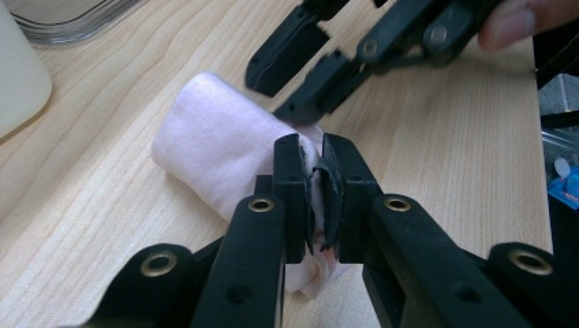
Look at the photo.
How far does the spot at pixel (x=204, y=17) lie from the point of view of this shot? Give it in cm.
20.7 cm.
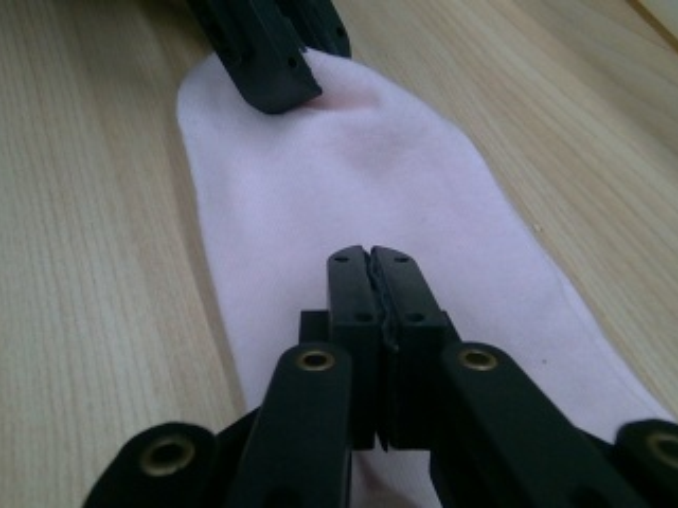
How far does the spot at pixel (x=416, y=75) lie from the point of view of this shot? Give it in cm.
16.0 cm.
